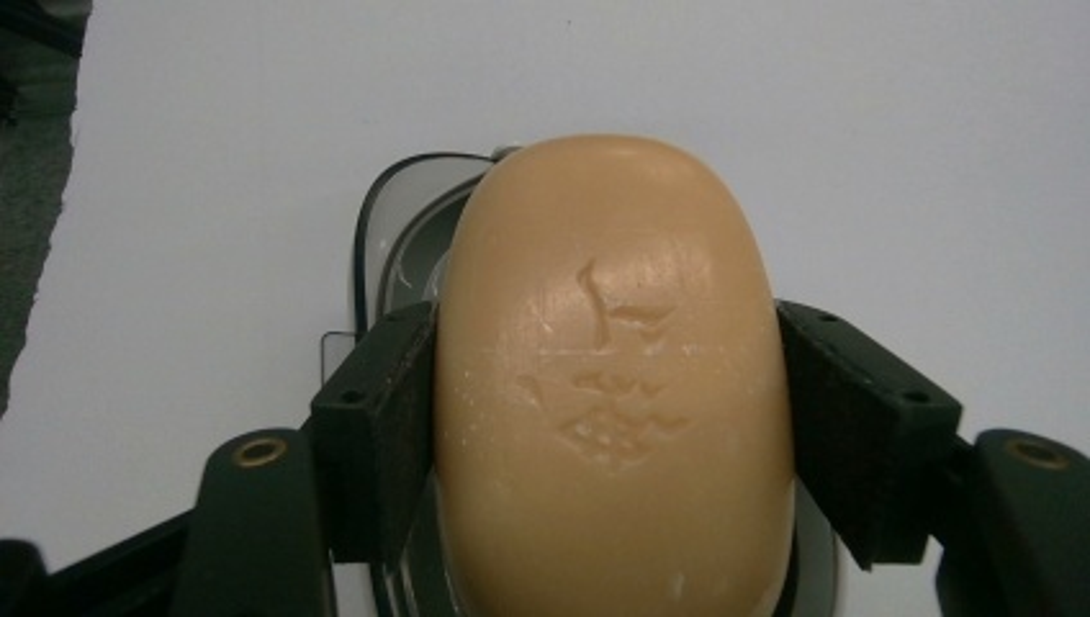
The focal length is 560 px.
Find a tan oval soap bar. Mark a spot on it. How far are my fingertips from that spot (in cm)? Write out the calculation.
Where the fingertips would meet: pixel (595, 340), depth ≈ 11.2 cm
Tan oval soap bar: pixel (615, 469), depth ≈ 7.4 cm
Forward = object depth - fingertip depth = 7.4 - 11.2 = -3.8 cm
Right of the fingertips ≈ -0.1 cm
Down from the fingertips ≈ 1.5 cm
Straight-line distance = √(forward² + right² + down²) = √((-3.8)² + (-0.1)² + 1.5²) = 4.1 cm
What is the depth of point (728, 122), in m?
0.213
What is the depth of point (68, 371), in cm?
16.3
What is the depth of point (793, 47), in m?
0.234
